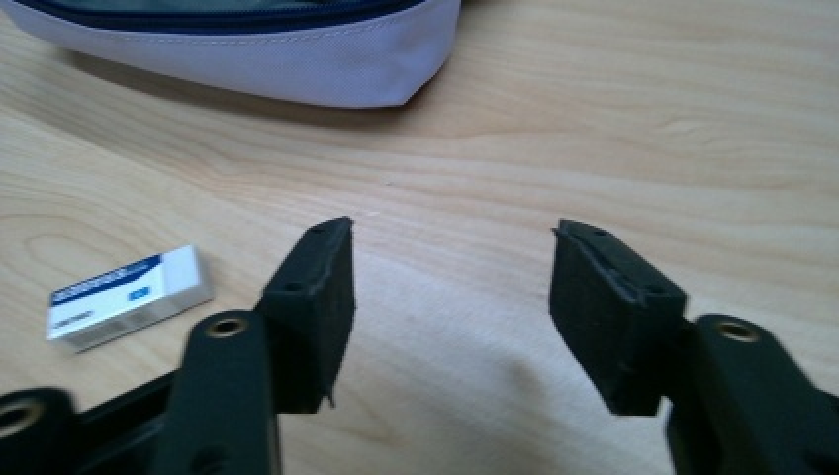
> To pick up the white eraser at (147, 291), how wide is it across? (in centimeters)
2.0
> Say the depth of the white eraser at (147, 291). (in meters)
0.128
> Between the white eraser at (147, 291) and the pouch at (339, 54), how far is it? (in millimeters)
100
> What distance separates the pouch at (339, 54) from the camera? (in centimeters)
15.1
